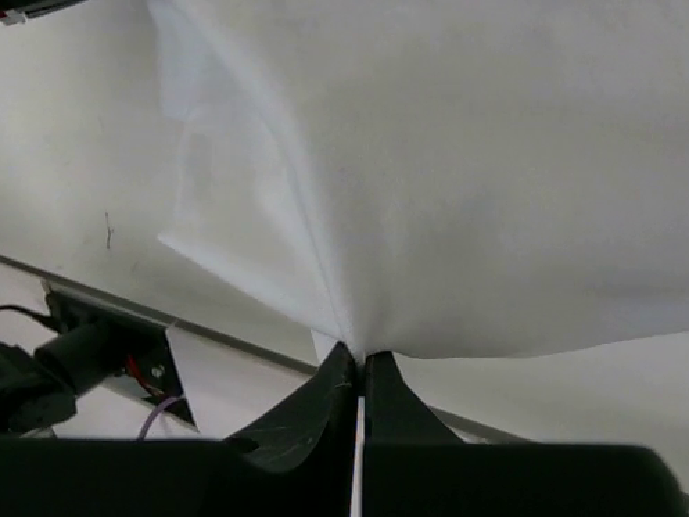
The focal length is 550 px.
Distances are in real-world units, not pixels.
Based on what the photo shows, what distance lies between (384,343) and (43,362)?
46.9 cm

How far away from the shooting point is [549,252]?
214mm

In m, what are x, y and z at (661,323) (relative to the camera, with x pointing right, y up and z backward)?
(0.141, -0.029, -0.230)

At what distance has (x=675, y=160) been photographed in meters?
0.205

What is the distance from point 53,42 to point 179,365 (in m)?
0.283

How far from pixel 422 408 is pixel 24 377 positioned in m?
0.479

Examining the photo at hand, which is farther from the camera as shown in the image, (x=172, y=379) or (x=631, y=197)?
(x=172, y=379)

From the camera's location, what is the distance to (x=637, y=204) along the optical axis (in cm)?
21.1

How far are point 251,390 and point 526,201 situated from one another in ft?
1.053

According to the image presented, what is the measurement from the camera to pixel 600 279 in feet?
0.716

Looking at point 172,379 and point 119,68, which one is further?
point 172,379

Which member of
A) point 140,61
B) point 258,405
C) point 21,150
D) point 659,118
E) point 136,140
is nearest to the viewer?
point 659,118

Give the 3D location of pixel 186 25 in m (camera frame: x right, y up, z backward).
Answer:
(-0.094, 0.139, -0.335)

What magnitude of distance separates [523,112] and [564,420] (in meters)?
0.184

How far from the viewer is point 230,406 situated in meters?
0.493

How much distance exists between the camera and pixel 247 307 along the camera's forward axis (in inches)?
16.93

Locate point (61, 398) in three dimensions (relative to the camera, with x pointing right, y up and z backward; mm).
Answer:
(-252, -125, -499)

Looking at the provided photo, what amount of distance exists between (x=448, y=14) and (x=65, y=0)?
0.213 m

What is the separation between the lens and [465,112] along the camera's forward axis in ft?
0.716

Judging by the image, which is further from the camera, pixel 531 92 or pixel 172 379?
pixel 172 379

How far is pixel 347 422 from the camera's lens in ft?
0.283

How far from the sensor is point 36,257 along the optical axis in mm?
611

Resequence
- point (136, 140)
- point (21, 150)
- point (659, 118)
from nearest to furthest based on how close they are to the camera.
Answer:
point (659, 118) < point (136, 140) < point (21, 150)
